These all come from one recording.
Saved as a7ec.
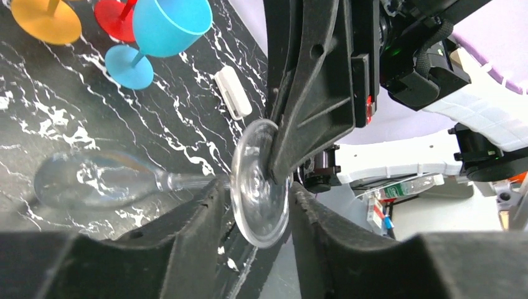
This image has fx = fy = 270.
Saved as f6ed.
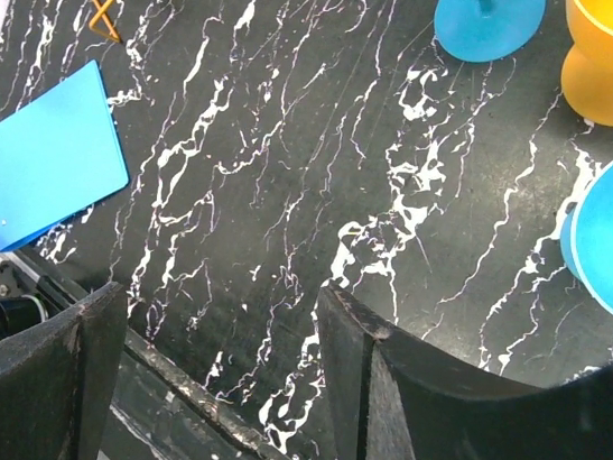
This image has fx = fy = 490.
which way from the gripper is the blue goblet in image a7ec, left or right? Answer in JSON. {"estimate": "left"}
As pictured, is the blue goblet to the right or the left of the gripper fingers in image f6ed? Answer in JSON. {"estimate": "right"}
